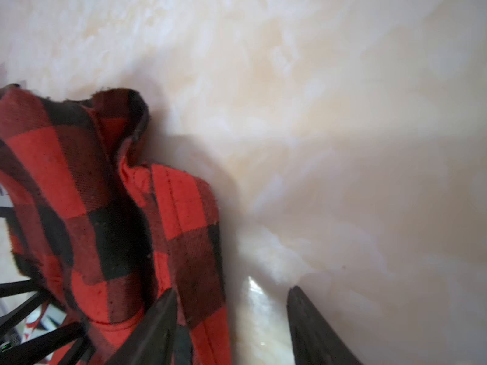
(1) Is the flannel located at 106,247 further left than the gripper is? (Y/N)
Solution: Y
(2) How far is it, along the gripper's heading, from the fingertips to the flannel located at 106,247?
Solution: 24 millimeters or so.
